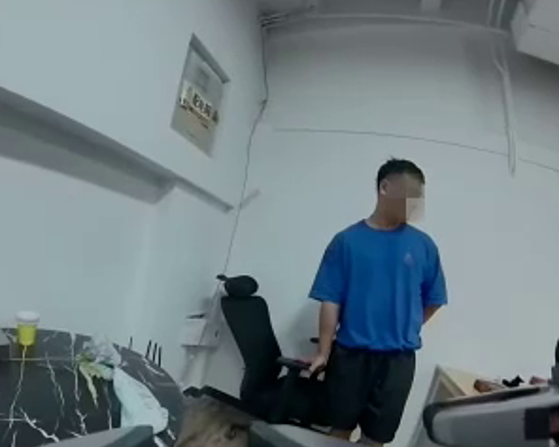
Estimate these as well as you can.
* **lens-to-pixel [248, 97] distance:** 211 cm.
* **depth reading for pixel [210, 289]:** 197 cm.
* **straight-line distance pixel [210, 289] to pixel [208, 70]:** 144 cm.
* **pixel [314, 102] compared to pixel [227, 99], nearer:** Pixel [227, 99].
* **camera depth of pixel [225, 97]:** 180 cm.
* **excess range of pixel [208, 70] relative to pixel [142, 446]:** 157 cm.
